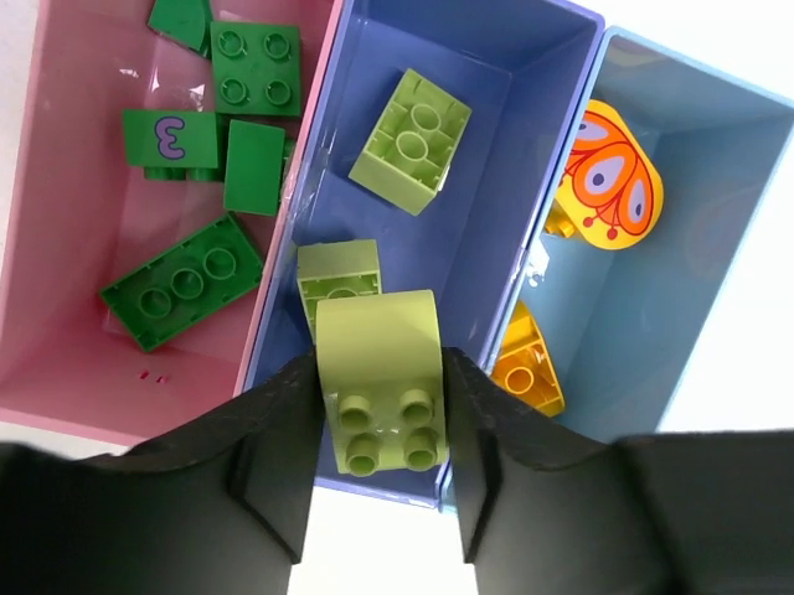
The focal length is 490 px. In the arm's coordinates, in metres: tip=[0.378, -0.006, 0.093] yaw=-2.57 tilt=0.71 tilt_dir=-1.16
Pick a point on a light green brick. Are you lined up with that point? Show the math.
Light green brick: at (379, 341)
Where the gripper would land if lowered straight down: (381, 357)
Offset right in the image ≈ -0.002 m
Offset up in the image ≈ 0.011 m
Image right, in the arm's axes = (cos(yaw), sin(yaw)) = (cos(-2.57), sin(-2.57)) = (-0.841, -0.541)
Image up, in the arm's axes = (-sin(yaw), cos(yaw)) = (0.541, -0.841)
Move = offset right × image right + offset up × image up = -0.002 × (-0.841, -0.541) + 0.011 × (0.541, -0.841) = (0.008, -0.008) m
New position = tip + move = (0.378, -0.006) + (0.008, -0.008) = (0.386, -0.014) m
Distance to move = √(0.008² + (-0.008)²) = 0.011 m
Lined up (within 0.02 m)? 0.011 < 0.02, so yes
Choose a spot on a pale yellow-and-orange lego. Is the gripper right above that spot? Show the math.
Pale yellow-and-orange lego: at (611, 192)
Where the gripper would land if lowered straight down: (381, 357)
Offset right in the image ≈ 0.095 m
Offset up in the image ≈ 0.050 m
Image right, in the arm's axes = (cos(yaw), sin(yaw)) = (cos(-2.57), sin(-2.57)) = (-0.841, -0.541)
Image up, in the arm's axes = (-sin(yaw), cos(yaw)) = (0.541, -0.841)
Move = offset right × image right + offset up × image up = 0.095 × (-0.841, -0.541) + 0.050 × (0.541, -0.841) = (-0.053, -0.093) m
New position = tip + move = (0.378, -0.006) + (-0.053, -0.093) = (0.325, -0.099) m
Distance to move = √((-0.053)² + (-0.093)²) = 0.107 m
Lined up (within 0.02 m)? 0.107 ≥ 0.02, so no
